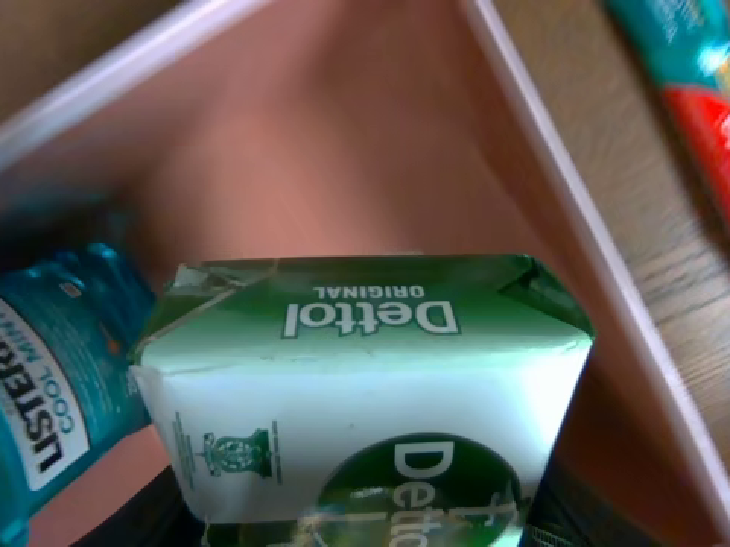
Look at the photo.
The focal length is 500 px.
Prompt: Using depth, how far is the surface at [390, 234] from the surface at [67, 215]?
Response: 5.4 inches.

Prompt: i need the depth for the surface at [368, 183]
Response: 8.1 inches.

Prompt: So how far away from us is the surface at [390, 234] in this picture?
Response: 8.2 inches.

